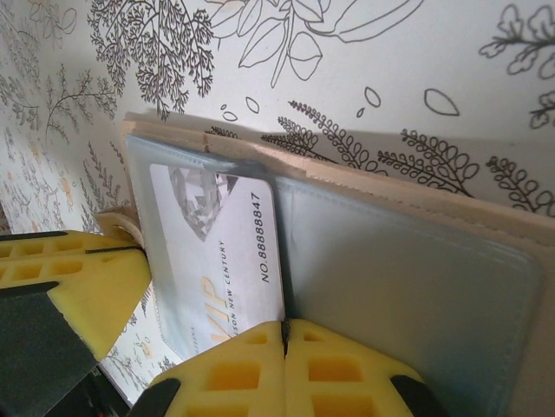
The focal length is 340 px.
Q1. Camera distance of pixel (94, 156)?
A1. around 0.177 meters

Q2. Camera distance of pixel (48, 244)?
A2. around 0.136 meters

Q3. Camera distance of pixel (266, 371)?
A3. around 0.067 meters

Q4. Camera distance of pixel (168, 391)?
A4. around 0.060 meters

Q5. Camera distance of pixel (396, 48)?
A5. around 0.061 meters

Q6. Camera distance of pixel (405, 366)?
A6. around 0.065 meters

